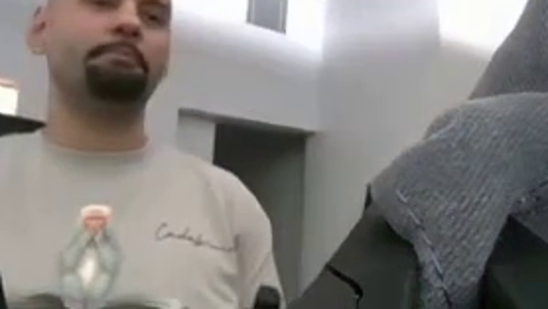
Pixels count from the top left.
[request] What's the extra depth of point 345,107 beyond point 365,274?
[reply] Behind point 365,274, at a greater camera distance, sits point 345,107, by 387 cm.
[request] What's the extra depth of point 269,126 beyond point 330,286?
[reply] Behind point 330,286, at a greater camera distance, sits point 269,126, by 395 cm.
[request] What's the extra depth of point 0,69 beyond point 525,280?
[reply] Behind point 525,280, at a greater camera distance, sits point 0,69, by 334 cm.
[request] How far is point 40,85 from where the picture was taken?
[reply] Point 40,85 is at a depth of 348 cm.
